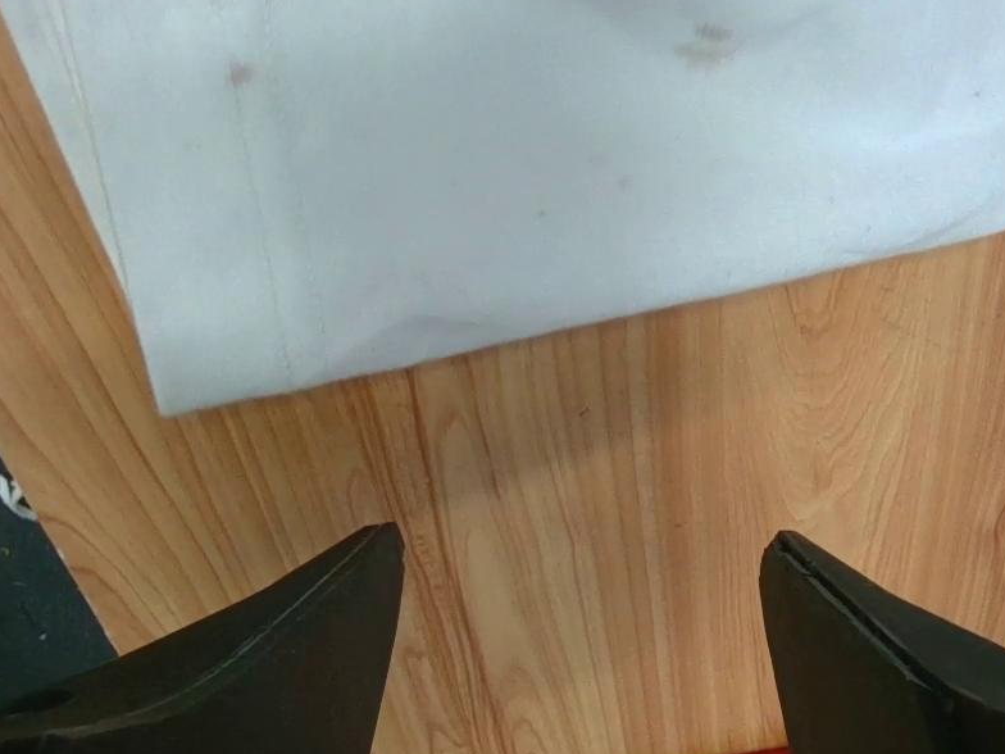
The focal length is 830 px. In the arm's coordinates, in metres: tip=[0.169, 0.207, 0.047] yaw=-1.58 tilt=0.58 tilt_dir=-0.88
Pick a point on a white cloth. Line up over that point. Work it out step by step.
White cloth: at (406, 176)
Spot straight below the gripper: (503, 451)
Offset right in the image ≈ -0.019 m
Offset up in the image ≈ 0.062 m
Image right, in the arm's axes = (cos(yaw), sin(yaw)) = (cos(-1.58), sin(-1.58)) = (-0.009, -1.000)
Image up, in the arm's axes = (-sin(yaw), cos(yaw)) = (1.000, -0.009)
Move = offset right · image right + offset up · image up = -0.019 · (-0.009, -1.000) + 0.062 · (1.000, -0.009) = (0.062, 0.018) m
New position = tip + move = (0.169, 0.207) + (0.062, 0.018) = (0.231, 0.225) m
Length of the move = √(0.062² + 0.018²) = 0.065 m
Lined up to begin with (within 0.02 m)? 0.065 ≥ 0.02, so no
